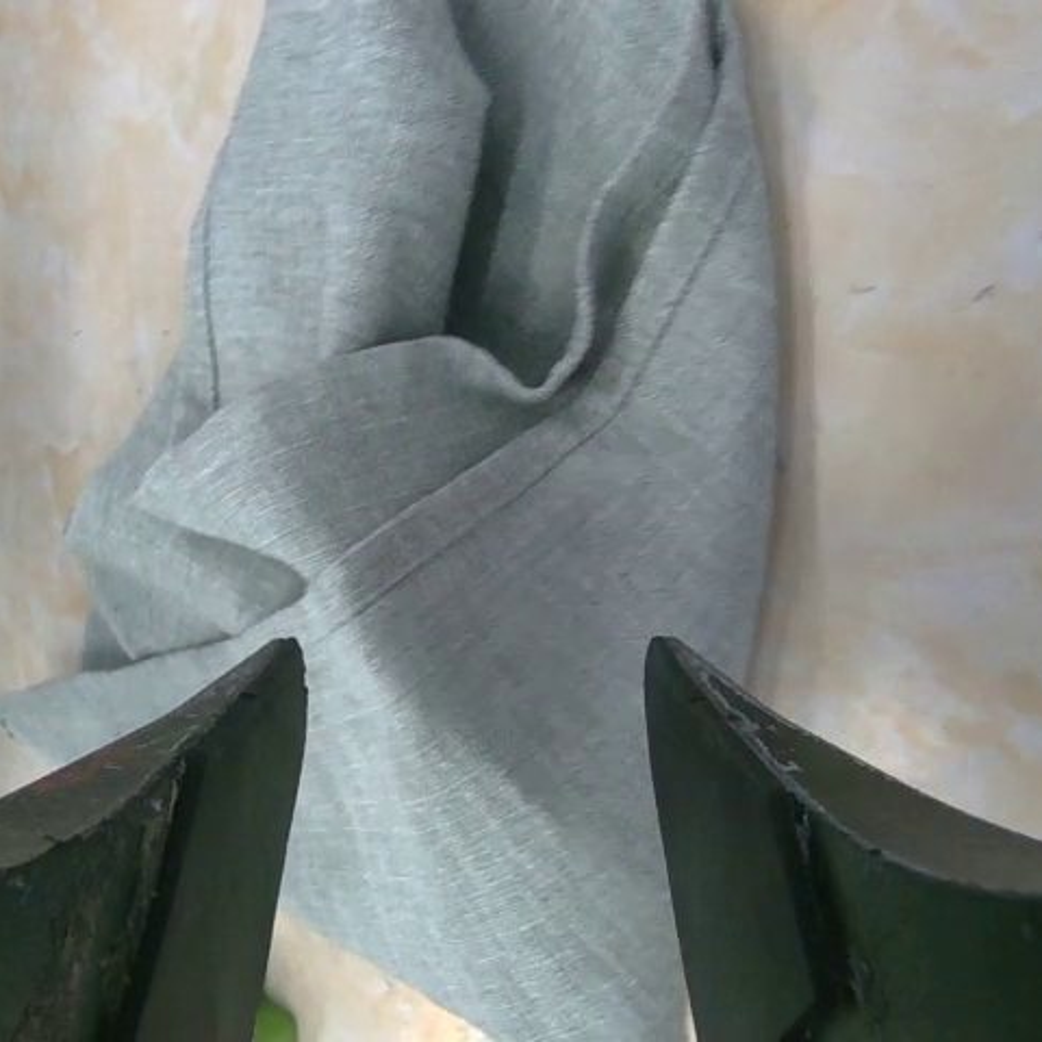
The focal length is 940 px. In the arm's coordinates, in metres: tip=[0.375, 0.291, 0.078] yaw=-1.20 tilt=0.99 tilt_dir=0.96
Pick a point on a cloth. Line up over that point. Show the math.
Cloth: at (439, 476)
Going straight down, the gripper lands at: (592, 624)
Error right in the picture ≈ -0.028 m
Error up in the picture ≈ 0.027 m
Picture right, in the arm's axes = (cos(yaw), sin(yaw)) = (cos(-1.20), sin(-1.20)) = (0.362, -0.932)
Picture up, in the arm's axes = (-sin(yaw), cos(yaw)) = (0.932, 0.362)
Move = error right × picture right + error up × picture up = -0.028 × (0.362, -0.932) + 0.027 × (0.932, 0.362) = (0.015, 0.036) m
Goal = tip + move = (0.375, 0.291) + (0.015, 0.036) = (0.390, 0.327) m
Length of the move = √(0.015² + 0.036²) = 0.039 m
Already lined up (within 0.02 m)? 0.039 ≥ 0.02, so no
